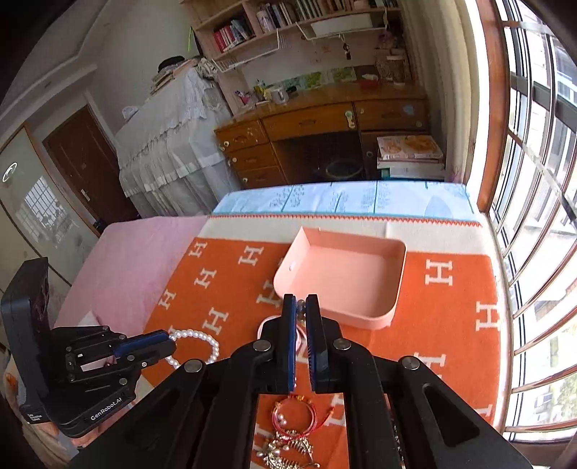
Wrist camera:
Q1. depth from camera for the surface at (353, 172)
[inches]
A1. Roughly 50.0 in from the viewpoint.

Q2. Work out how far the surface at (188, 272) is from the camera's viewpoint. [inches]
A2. It's about 18.6 in away.

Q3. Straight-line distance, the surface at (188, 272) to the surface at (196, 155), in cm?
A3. approx 107.9 cm

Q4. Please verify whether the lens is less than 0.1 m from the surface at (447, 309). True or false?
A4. false

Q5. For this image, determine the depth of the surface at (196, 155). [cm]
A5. About 123.0 cm.

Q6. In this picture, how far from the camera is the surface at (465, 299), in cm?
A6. Close to 24.6 cm.

